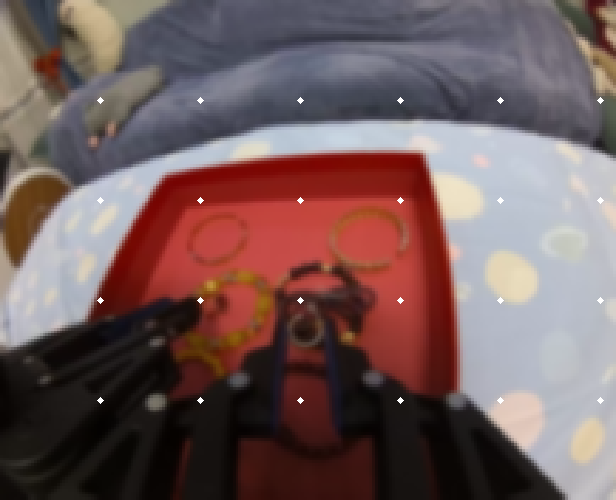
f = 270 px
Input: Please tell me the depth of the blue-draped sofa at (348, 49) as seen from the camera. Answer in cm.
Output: Approx. 68.2cm.
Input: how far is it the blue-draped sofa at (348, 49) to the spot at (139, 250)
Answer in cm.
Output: Approx. 84.6cm.
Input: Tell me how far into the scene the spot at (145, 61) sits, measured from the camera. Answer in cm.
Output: Approx. 98.1cm.
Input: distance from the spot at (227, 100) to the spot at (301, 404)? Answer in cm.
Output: Approx. 80.2cm.
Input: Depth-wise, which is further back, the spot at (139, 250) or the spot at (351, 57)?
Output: The spot at (351, 57).
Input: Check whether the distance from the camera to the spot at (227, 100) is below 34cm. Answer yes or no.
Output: No.
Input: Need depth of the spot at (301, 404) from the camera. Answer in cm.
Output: Approx. 14.1cm.
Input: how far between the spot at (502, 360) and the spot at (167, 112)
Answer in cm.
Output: Approx. 101.2cm.
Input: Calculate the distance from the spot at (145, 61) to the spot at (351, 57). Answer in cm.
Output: Approx. 114.2cm.
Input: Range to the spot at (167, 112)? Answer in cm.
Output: Approx. 73.9cm.
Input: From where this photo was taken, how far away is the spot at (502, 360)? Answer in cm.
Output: Approx. 12.8cm.
